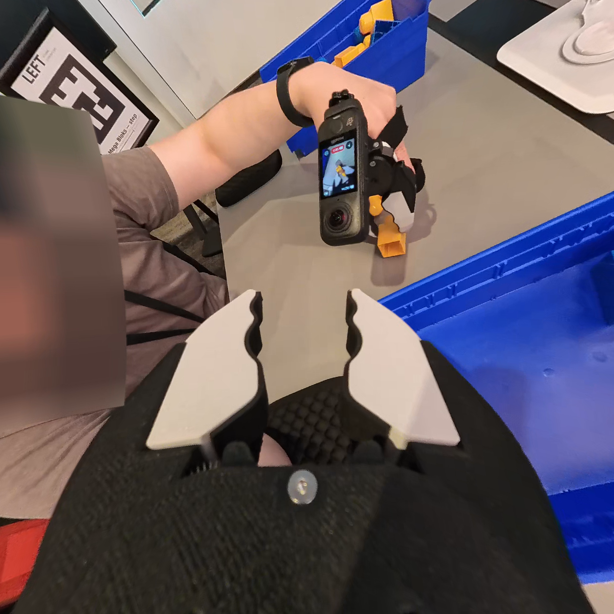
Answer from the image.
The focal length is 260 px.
Pixel <162, 194> from pixel <194, 6>, distance? I need it in cm. Round it. Digits only.
274

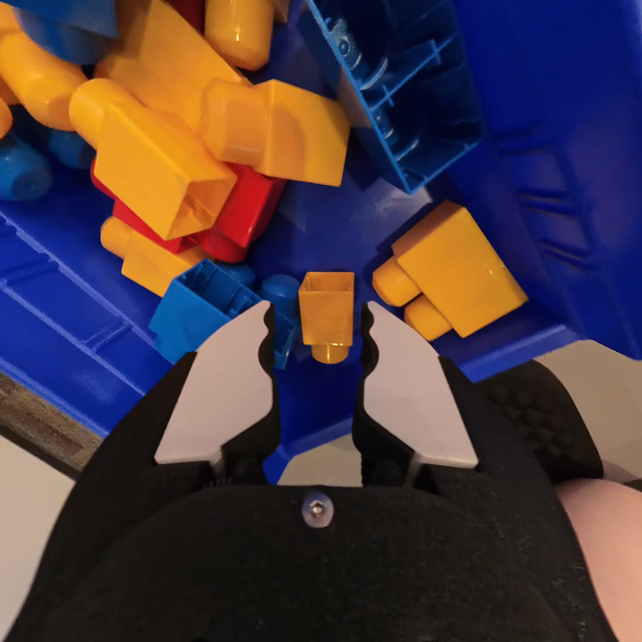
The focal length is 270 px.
Pixel <48, 82> from pixel <57, 298>, distance? I need it in cm. Round it. Digits only.
9

